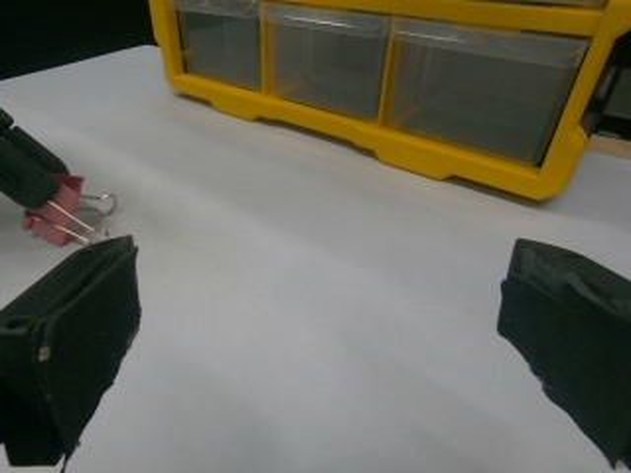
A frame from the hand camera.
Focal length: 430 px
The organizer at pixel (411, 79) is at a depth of 0.32 m.
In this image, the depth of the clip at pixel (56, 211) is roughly 0.24 m.
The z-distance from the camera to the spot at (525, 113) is 0.29 m.
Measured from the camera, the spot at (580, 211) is 0.30 m away.
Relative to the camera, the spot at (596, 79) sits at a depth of 0.25 m.
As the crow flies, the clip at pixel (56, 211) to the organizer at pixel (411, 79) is 0.26 m.
